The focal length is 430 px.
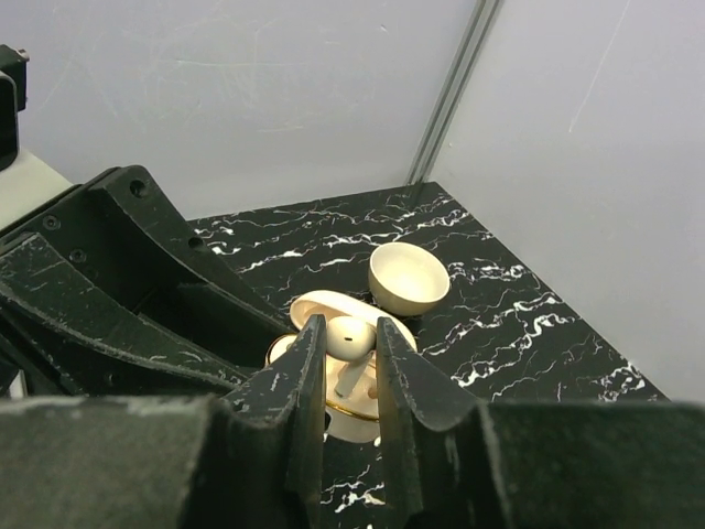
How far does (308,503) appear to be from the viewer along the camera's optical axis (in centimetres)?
7.2

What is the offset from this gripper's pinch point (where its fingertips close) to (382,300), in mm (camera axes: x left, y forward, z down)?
(-37, 433, 22)

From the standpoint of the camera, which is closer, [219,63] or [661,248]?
[219,63]

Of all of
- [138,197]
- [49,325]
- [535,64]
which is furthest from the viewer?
[535,64]

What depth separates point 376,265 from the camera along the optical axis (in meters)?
0.597

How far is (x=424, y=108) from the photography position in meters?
0.808

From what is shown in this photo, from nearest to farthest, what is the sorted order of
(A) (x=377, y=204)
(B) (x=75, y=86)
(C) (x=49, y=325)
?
(C) (x=49, y=325), (B) (x=75, y=86), (A) (x=377, y=204)

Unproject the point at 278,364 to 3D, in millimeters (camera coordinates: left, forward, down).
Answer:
(18, 100, 22)

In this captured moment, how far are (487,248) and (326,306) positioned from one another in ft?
2.242

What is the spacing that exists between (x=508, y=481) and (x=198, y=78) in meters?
0.623

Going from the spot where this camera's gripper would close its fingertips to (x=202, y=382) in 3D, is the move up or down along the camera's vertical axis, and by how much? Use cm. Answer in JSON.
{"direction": "down", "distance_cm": 2.2}

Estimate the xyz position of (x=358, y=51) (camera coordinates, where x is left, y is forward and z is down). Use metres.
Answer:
(-0.003, 0.650, -0.330)

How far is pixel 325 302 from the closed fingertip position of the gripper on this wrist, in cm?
2.0

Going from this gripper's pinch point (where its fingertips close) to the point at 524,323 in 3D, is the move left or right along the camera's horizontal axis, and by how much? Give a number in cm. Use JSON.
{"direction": "right", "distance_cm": 26.5}

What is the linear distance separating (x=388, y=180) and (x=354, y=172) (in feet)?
0.327

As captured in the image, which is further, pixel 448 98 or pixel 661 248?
pixel 448 98

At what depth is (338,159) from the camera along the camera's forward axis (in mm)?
778

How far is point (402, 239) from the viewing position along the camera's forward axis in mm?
745

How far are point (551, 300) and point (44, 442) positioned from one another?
2.585 ft

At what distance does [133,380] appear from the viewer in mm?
163

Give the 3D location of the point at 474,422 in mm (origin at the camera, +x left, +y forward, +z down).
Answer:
(-9, 33, 12)

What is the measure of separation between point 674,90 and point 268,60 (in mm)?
531

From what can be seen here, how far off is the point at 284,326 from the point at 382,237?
22.29 inches

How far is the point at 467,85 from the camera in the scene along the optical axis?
2.604ft

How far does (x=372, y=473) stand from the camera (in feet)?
1.459

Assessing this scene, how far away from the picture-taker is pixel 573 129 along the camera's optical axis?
0.658m
